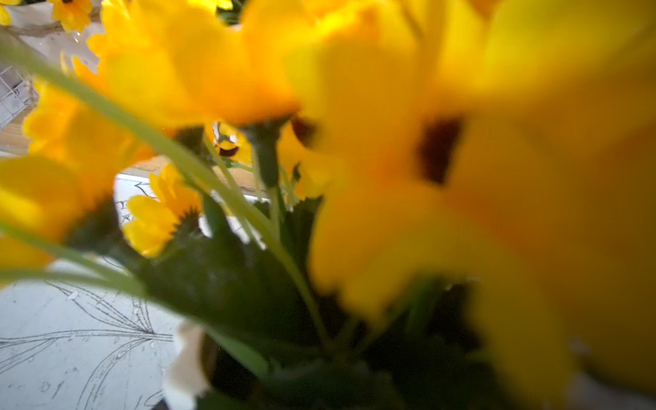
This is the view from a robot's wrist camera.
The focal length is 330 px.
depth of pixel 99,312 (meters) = 0.190
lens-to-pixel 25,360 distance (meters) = 0.177
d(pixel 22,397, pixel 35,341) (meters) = 0.027
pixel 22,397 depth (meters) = 0.166
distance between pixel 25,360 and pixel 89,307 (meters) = 0.036
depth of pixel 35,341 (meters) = 0.183
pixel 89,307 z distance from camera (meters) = 0.193
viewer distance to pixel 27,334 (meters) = 0.185
